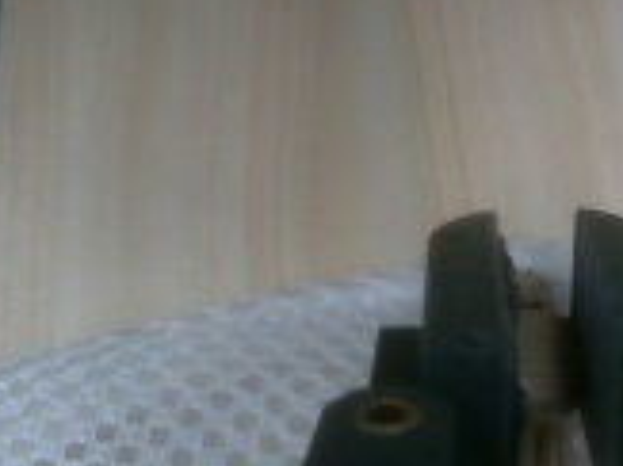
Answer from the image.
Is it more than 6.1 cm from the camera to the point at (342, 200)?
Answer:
Yep.
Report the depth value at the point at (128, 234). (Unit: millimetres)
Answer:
138 mm.
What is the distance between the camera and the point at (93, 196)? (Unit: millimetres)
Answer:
142 mm.
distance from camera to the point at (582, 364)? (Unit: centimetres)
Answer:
8.7 cm.
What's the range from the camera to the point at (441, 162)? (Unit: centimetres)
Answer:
12.9 cm.
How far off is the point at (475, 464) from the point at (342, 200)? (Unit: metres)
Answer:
0.064 m.
